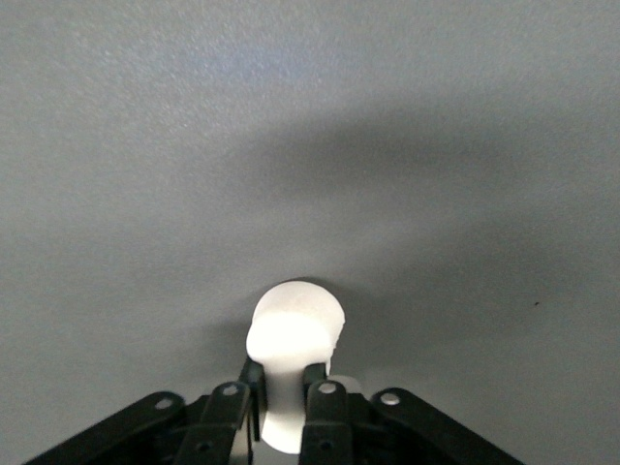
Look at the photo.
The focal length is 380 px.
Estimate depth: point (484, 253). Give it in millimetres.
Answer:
~158 millimetres
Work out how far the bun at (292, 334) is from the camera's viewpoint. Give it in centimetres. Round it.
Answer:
~14 centimetres
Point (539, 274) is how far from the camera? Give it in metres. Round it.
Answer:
~0.16 metres
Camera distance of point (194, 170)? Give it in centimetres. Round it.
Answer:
~15 centimetres
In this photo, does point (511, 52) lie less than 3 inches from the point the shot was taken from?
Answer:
nope
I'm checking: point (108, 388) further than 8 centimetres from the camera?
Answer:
yep
